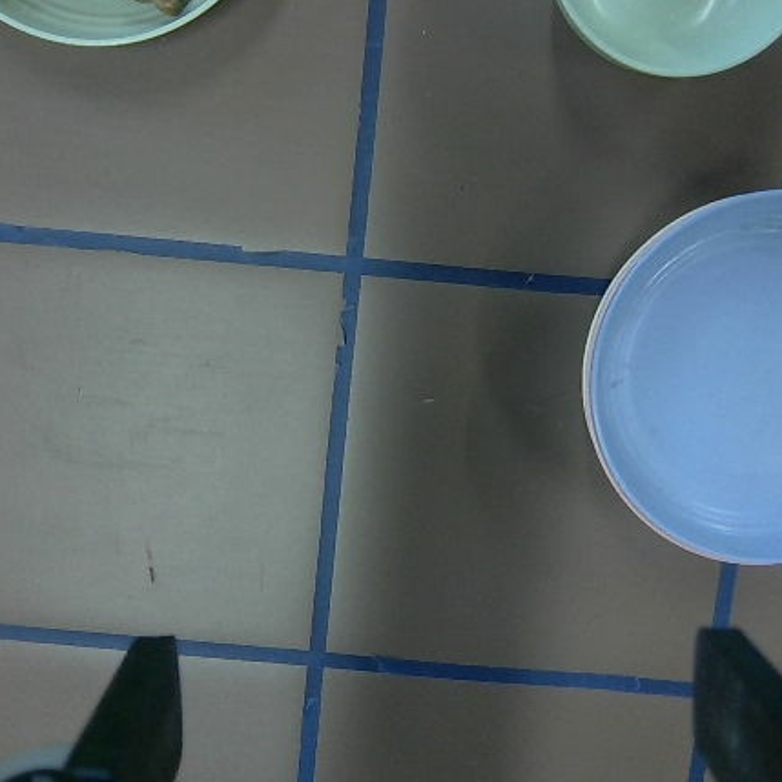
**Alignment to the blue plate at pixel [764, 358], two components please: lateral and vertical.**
right 21.5 centimeters, up 1.4 centimeters

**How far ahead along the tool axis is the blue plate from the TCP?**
approximately 33.3 centimeters

